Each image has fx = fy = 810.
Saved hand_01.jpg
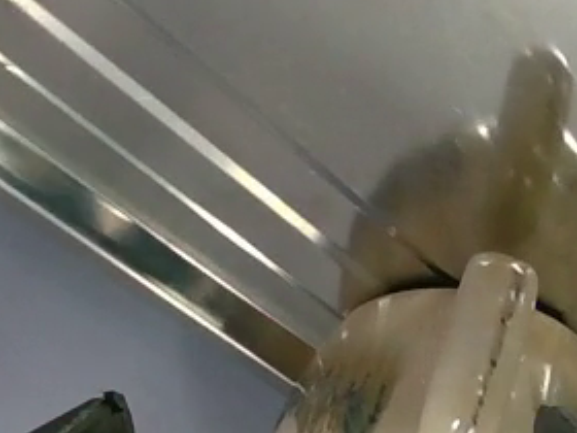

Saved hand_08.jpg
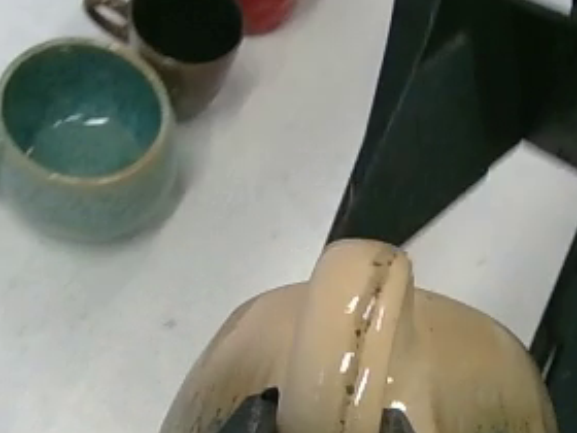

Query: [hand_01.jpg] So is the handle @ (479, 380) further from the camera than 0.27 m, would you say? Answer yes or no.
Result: no
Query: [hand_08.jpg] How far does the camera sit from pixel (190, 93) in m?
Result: 0.520 m
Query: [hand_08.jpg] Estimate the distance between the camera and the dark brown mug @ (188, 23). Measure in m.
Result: 0.525 m
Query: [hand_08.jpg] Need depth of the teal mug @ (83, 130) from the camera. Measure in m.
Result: 0.531 m
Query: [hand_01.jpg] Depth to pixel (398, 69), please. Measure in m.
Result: 0.176 m
